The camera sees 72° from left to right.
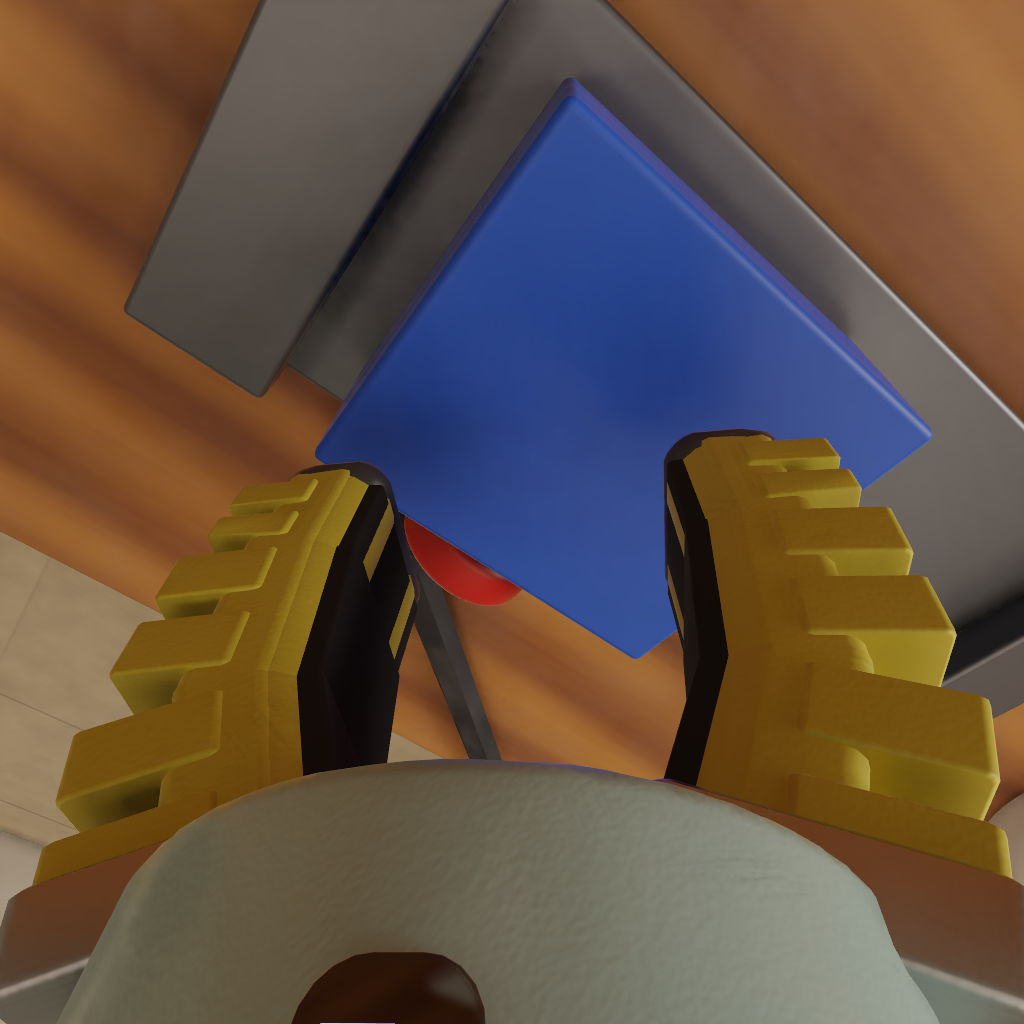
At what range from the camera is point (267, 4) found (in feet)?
0.458

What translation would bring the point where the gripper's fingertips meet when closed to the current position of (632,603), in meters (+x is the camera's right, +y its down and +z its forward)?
(0.027, 0.015, 0.057)

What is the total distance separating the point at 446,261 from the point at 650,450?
0.057 m

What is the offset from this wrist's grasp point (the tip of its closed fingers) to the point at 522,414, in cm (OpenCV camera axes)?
(-0.1, -2.8, 2.9)

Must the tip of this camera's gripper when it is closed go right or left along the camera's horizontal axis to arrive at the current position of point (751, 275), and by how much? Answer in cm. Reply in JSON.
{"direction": "right", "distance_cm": 4.1}

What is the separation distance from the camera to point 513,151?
165 mm

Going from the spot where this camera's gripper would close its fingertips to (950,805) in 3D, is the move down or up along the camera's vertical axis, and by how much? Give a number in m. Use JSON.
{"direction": "down", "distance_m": 0.018}

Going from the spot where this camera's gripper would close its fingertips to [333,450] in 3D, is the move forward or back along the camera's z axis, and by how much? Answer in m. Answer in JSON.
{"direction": "forward", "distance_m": 0.037}

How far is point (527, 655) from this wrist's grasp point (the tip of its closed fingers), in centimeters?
17.3

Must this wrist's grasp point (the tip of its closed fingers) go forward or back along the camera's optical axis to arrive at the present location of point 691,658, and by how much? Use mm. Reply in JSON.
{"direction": "back", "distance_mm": 27}

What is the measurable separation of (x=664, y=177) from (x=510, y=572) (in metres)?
0.093

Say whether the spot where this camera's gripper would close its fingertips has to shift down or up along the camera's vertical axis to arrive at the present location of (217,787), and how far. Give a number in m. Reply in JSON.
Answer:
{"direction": "down", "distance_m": 0.019}

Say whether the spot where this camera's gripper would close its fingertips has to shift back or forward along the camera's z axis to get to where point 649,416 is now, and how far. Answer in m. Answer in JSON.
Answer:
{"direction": "forward", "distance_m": 0.027}

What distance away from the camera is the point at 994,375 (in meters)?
0.205

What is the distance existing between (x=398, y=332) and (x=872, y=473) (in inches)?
4.11

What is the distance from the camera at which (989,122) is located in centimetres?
16.9

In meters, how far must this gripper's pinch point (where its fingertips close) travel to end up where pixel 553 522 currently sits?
0.045

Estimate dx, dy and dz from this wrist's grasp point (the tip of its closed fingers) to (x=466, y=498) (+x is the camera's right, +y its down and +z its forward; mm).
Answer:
(-14, -11, 42)

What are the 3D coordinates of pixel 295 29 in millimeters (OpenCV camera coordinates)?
(-44, -98, 142)

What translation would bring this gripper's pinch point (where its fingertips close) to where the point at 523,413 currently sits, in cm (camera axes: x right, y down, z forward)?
(-0.1, -2.9, 2.9)
